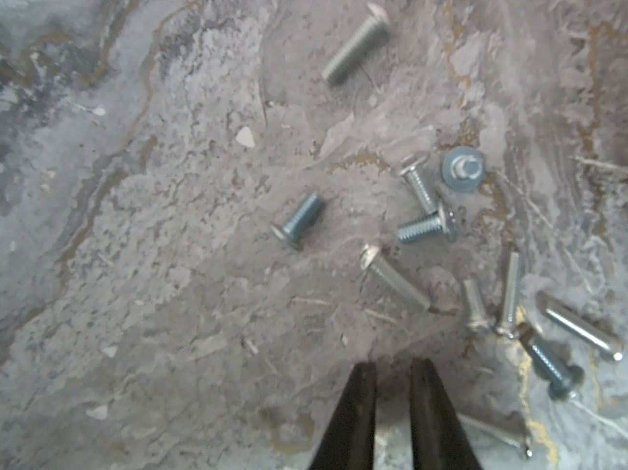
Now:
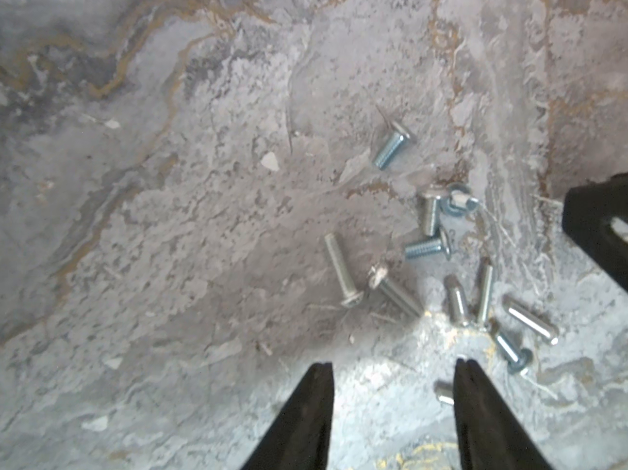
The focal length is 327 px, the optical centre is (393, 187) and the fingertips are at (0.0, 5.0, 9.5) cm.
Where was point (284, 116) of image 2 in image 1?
[257, 86]
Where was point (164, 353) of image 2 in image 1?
[153, 344]
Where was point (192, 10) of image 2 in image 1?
out of view
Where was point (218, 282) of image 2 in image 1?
[200, 270]
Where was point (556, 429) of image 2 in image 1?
out of view
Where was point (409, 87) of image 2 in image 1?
[395, 35]
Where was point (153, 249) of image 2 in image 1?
[139, 235]
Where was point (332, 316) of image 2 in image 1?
[321, 311]
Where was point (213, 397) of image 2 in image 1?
[201, 395]
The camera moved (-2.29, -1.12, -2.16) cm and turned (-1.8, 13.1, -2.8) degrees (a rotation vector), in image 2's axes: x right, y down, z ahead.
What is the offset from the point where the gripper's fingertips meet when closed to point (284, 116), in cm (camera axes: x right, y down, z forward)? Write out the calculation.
Match in image 1: (257, 86)
Lens distortion: small
Corrected for the turn = (257, 86) rotated by (1.8, -13.1, 2.8) degrees = (162, 50)
Disparity in x = 162 - 284 = -122 px
Pixels from centre = 162 - 393 = -231 px
Depth = (focal length · move right - pixels from centre · move ahead) / disparity = (327 · (-2.29) - (-231) · (-2.16)) / (-122) = (-748.83 - 498.96) / (-122) = -1247.79 / (-122) = 10.2 cm
Right of the camera = (x - centre x) · depth / focal length = (284 - 393) · 10.2 / 327 = -3.4 cm
Down from the camera = (y - centre y) · depth / focal length = (116 - 187) · 10.2 / 327 = -2.2 cm
From the fingertips = (right, down, depth) - fingertips = (-3.4, -2.2, 10.2) - (0.0, 5.0, 9.5) = (-3.4, -7.2, 0.7) cm
Between the fingers? no
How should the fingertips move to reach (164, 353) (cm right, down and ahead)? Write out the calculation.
Match in image 1: (153, 344)
Lens distortion: small
Corrected for the turn = (153, 344) rotated by (1.8, -13.1, 2.8) degrees = (8, 351)
Disparity in x = 8 - 164 = -156 px
Pixels from centre = 8 - 393 = -385 px
Depth = (focal length · move right - pixels from centre · move ahead) / disparity = (327 · (-2.29) - (-385) · (-2.16)) / (-156) = (-748.83 - 831.6) / (-156) = -1580.43 / (-156) = 10.1 cm
Right of the camera ≈ -7.1 cm
Down from the camera ≈ 4.8 cm
From the fingertips = (right, down, depth) - fingertips = (-7.1, 4.8, 10.1) - (0.0, 5.0, 9.5) = (-7.1, -0.2, 0.6) cm
Between the fingers? no
